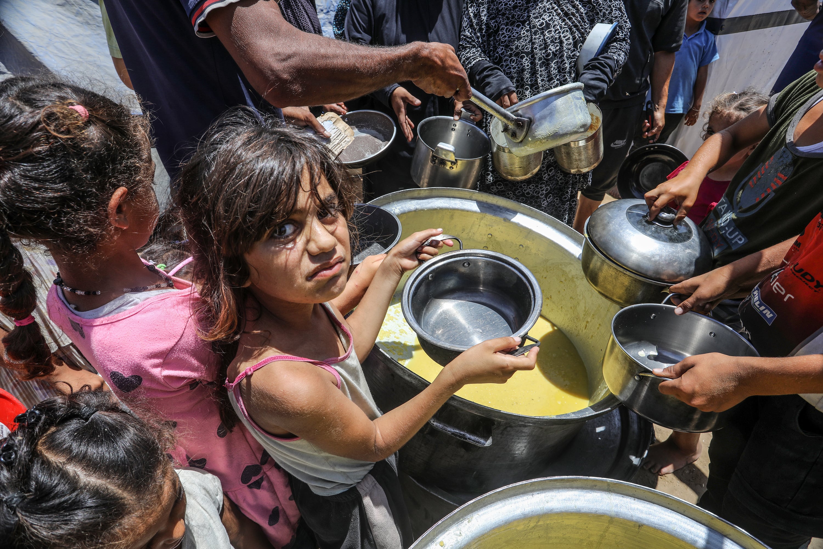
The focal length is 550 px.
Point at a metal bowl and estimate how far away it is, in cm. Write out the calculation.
Position in the image: (664, 350)
Endpoints: (611, 336), (727, 412)
Size in pixels = √((727 - 611)² + (412 - 336)²) = 139 px
Physical size ≈ 24.2 cm
Distance from the camera = focal length × physical size / size in pixels = 550 × 24.2 / 139 = 95.8 cm
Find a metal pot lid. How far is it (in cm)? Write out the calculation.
Position in the image: (649, 241)
Endpoints: (588, 220), (710, 264)
Size in pixels = √((710 - 588)² + (264 - 220)²) = 130 px
Physical size ≈ 23.5 cm
Distance from the camera = focal length × physical size / size in pixels = 550 × 23.5 / 130 = 99.4 cm
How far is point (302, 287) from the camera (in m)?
0.705
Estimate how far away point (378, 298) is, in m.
0.968
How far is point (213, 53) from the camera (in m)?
0.974
